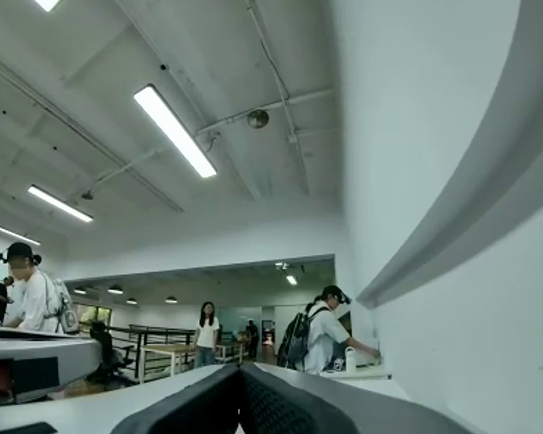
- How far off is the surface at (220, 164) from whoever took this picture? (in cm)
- 287.7 cm
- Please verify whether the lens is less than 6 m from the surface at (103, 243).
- yes
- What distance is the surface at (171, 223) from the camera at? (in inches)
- 147.1 in
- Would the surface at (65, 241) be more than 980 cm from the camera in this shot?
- no
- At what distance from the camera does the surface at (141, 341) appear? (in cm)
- 296.9 cm
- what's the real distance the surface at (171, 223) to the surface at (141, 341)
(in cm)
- 234.3 cm
